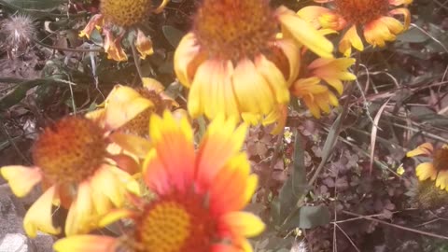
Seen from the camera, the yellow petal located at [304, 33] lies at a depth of 33 cm.
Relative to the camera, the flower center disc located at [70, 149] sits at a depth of 34 cm.
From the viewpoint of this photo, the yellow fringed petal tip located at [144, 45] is 44 cm away.
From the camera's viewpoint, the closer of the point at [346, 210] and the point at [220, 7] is the point at [220, 7].
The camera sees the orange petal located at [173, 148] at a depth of 31 cm.
